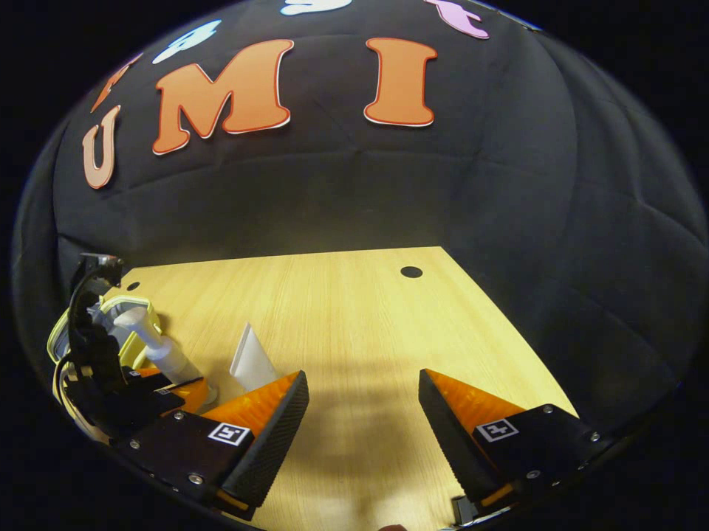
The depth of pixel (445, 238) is 69 centimetres.
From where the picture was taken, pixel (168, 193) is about 46 centimetres away.
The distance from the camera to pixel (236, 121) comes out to 38 centimetres.
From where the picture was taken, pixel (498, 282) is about 69 centimetres away.
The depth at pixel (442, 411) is 9 centimetres.
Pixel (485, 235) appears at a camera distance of 66 centimetres.
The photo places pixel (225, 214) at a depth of 54 centimetres.
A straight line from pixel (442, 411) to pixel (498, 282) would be 75 centimetres long.
